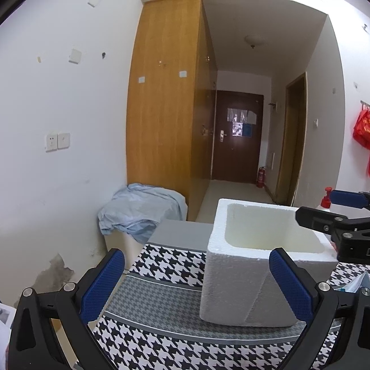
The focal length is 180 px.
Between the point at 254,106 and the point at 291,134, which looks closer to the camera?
the point at 291,134

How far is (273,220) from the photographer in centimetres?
30.5

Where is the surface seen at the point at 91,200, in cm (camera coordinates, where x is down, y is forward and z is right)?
(9.5, 110.0, -65.8)

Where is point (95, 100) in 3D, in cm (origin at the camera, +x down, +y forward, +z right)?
(-58.3, 98.9, -61.9)

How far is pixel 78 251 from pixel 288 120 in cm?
309.5

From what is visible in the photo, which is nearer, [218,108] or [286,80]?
[286,80]

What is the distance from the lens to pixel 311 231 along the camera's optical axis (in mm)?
216

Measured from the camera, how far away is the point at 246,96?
333.9cm

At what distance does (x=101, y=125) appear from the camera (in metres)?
1.11

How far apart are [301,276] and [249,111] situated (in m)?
3.97

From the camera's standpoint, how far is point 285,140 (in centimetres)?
241.6

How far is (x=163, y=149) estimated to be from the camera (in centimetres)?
143.8

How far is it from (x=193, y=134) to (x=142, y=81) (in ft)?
2.20

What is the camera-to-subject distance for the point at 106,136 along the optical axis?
119.2 centimetres

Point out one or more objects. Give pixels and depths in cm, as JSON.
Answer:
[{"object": "wardrobe", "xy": [167, 114], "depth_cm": 134.6}, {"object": "woven houndstooth cloth", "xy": [167, 336], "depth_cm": 19.9}]

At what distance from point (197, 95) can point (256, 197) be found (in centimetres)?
224.9

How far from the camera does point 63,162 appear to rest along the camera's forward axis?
82.2cm

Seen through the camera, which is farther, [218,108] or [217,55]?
[218,108]
